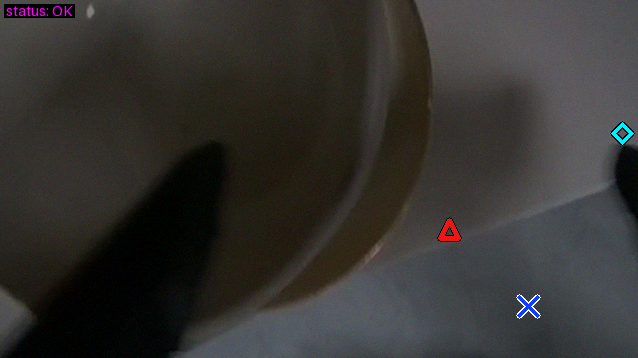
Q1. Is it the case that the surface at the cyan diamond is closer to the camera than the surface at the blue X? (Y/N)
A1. Y.

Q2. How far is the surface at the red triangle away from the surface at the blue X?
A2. About 17.3 inches apart.

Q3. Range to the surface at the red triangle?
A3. Looks like 7.4 inches.

